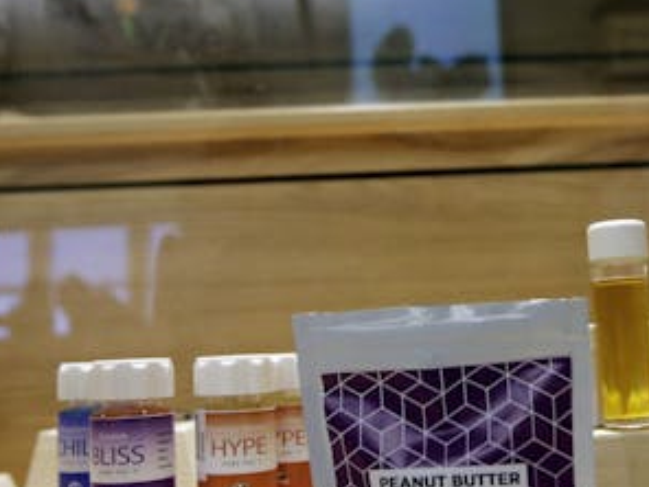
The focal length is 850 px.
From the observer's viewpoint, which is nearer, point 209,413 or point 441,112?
point 209,413

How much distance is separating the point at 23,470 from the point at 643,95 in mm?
833

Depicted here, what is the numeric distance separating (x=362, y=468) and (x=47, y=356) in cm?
60

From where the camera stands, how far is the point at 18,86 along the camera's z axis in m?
2.07

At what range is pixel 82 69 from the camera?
2.16m

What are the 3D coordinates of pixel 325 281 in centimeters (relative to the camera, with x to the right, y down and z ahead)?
(0, 4, 98)

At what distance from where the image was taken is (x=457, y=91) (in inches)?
43.3

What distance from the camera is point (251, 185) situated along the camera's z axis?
992 millimetres

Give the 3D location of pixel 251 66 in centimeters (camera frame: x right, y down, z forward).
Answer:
(-16, -40, 192)

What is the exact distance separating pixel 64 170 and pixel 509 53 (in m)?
1.97

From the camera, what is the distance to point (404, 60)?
2.57 metres

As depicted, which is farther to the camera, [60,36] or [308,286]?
[60,36]

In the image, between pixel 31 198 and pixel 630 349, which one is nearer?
pixel 630 349

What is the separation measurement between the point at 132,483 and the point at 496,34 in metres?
2.30

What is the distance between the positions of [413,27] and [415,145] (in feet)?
5.62

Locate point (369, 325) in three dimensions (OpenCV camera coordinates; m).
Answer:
(0.03, 0.05, 0.48)

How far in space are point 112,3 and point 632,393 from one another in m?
1.96

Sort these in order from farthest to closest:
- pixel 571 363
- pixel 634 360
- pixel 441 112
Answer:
pixel 441 112 > pixel 634 360 > pixel 571 363

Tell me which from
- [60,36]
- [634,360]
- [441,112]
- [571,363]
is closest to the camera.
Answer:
[571,363]

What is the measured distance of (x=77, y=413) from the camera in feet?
2.37

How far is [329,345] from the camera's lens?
483 mm

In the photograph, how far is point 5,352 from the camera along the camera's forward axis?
38.7 inches

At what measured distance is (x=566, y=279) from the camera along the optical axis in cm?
94
